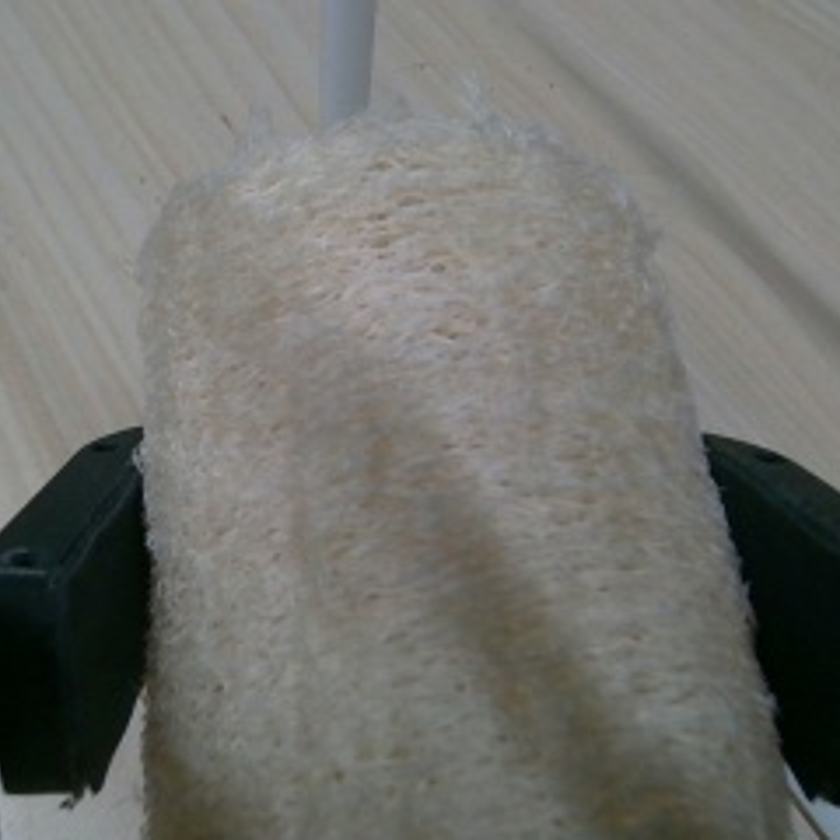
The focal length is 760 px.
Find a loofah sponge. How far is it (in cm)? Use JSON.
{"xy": [449, 656], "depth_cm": 6.1}
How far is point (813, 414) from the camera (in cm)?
16.2
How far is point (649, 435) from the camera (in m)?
0.071
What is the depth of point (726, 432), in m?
0.159
